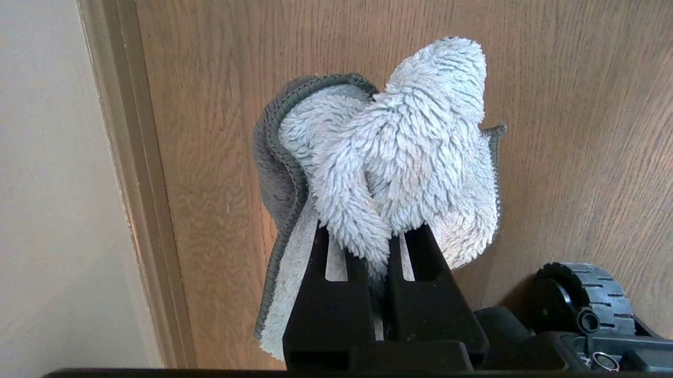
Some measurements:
Operator: Would you say the wooden baseboard at (136, 183) lies more than 40 in from where the camera is?
Robot: No
Operator: How far back from the lens is the surface at (625, 336)? (Unit: inches)
Robot: Approximately 14.9 in
Operator: Tell me how much more distant the surface at (655, 180) is than the surface at (57, 349). (Unit: inches)
Robot: Approximately 4.9 in
